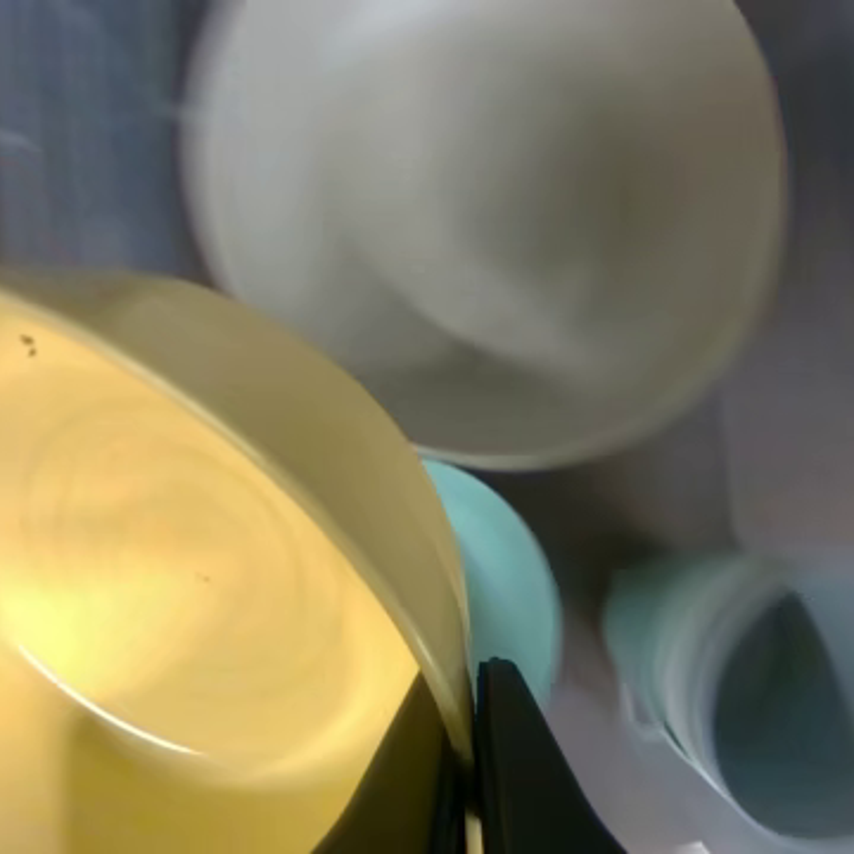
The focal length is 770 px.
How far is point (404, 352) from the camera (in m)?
0.302
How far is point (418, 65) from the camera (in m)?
0.298
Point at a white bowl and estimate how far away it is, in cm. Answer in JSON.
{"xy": [487, 169], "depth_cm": 31.1}
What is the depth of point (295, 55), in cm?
26.8
